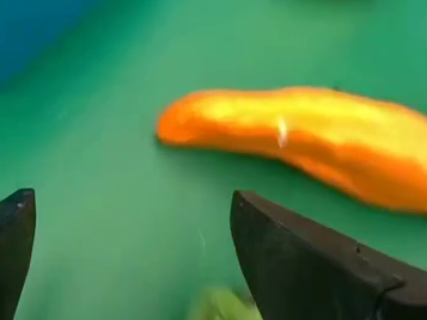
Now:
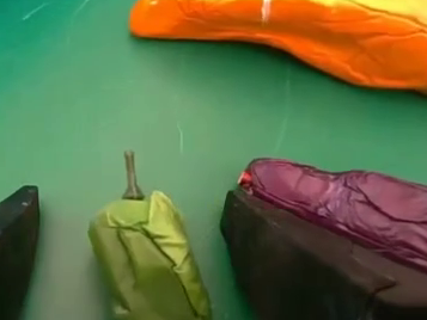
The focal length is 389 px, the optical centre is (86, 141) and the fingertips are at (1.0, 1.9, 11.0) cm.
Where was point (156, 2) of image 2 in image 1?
[182, 119]
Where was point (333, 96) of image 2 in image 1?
[340, 208]
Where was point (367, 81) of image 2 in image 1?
[371, 201]
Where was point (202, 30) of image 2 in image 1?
[223, 144]
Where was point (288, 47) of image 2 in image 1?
[302, 166]
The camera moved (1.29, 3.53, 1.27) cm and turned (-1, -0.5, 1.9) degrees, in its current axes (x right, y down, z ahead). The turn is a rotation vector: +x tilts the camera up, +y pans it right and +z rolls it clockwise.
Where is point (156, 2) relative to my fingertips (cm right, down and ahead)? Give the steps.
Match in image 1: (182, 119)
Lens distortion: small
With the camera's turn undone = (182, 119) rotated by (1, 0.5, -1.9) degrees = (185, 109)
Parallax in y = 109 - 2 = 107 px
Pixels from centre = 109 - 141 = -32 px
Depth = (focal length * move down - pixels from centre * move ahead) / parallax = (389 * 3.53 - (-32) * 1.27) / 107 = (1373.17 - (-40.64)) / 107 = 1413.81 / 107 = 13.2 cm
Right of the camera = (x - centre x) * depth / focal length = (156 - 86) * 13.2 / 389 = 2.4 cm
Down from the camera = (y - centre y) * depth / focal length = (2 - 141) * 13.2 / 389 = -4.7 cm
From the fingertips = (right, down, depth) - fingertips = (2.4, -4.7, 13.2) - (1.0, 1.9, 11.0) = (1.4, -6.6, 2.2) cm
Is that point where the fingertips would close? no
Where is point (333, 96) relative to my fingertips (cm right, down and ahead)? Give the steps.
Match in image 1: (340, 208)
Lens distortion: small
With the camera's turn undone = (340, 208) rotated by (1, 0.5, -1.9) degrees = (346, 193)
Parallax in y = 193 - 96 = 97 px
Pixels from centre = 193 - 141 = 52 px
Depth = (focal length * move down - pixels from centre * move ahead) / parallax = (389 * 3.53 - 52 * 1.27) / 97 = (1373.17 - 66.04) / 97 = 1307.13 / 97 = 13.5 cm
Right of the camera = (x - centre x) * depth / focal length = (333 - 86) * 13.5 / 389 = 8.6 cm
Down from the camera = (y - centre y) * depth / focal length = (96 - 141) * 13.5 / 389 = -1.6 cm
From the fingertips = (right, down, depth) - fingertips = (8.6, -1.6, 13.5) - (1.0, 1.9, 11.0) = (7.6, -3.5, 2.5) cm
Is that point where the fingertips would close? no
